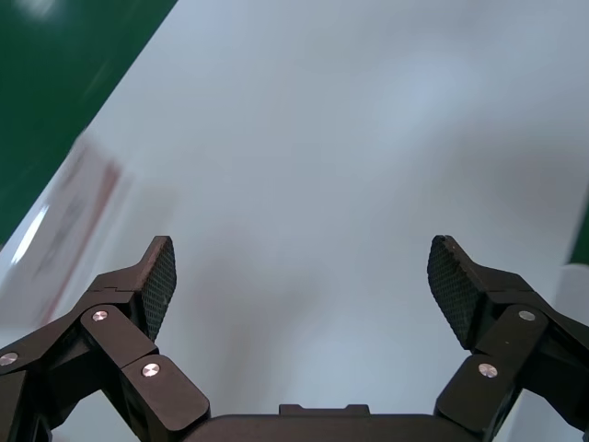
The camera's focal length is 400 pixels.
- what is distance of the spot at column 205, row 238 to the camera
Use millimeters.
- Maybe 452 mm.
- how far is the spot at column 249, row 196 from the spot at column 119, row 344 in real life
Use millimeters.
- I'd say 384 mm.
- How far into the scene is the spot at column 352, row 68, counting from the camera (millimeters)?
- 522 mm from the camera.
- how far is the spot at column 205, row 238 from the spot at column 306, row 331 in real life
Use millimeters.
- Looks like 154 mm.
